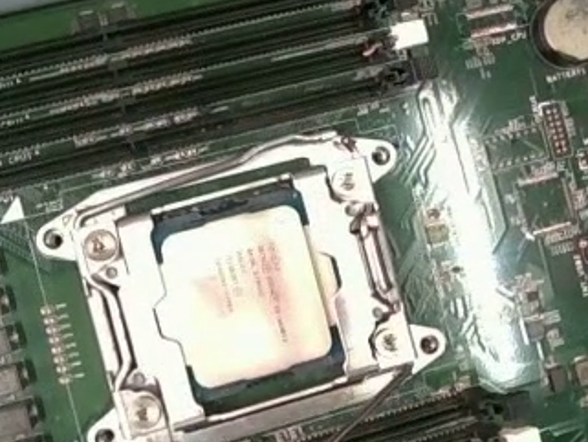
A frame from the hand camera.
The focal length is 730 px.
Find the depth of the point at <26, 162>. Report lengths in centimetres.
About 19.5 centimetres from the camera.
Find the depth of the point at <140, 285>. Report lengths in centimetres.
About 19.4 centimetres from the camera.
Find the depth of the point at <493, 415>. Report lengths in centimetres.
About 19.8 centimetres from the camera.
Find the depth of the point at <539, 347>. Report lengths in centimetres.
About 21.5 centimetres from the camera.
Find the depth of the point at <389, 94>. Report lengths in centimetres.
About 21.0 centimetres from the camera.
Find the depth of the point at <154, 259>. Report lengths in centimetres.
About 19.5 centimetres from the camera.
